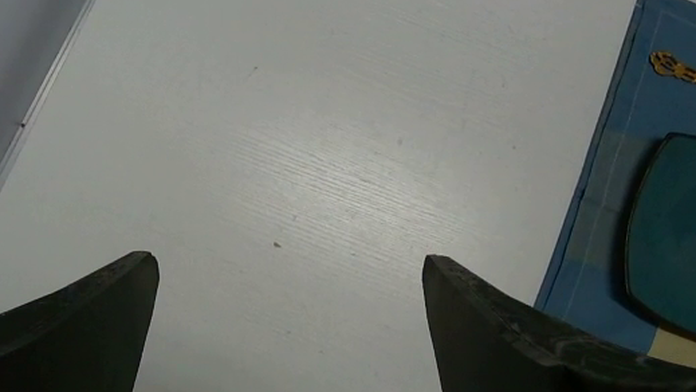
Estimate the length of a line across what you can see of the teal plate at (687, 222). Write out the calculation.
Real span ≈ 18.2 cm
Edge pixels: (685, 136), (685, 329)
Apparent span = 329 - 136 = 193 px
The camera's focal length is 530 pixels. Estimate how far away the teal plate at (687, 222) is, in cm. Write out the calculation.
Depth = focal length * real span / apparent span = 530 * 18.2 / 193 = 50.0 cm
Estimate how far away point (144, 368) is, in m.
0.465
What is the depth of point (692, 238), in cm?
49.4
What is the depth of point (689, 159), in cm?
49.9
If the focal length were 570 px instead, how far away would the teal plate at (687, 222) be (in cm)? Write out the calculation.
Depth = focal length * real span / apparent span = 570 * 18.2 / 193 = 53.8 cm
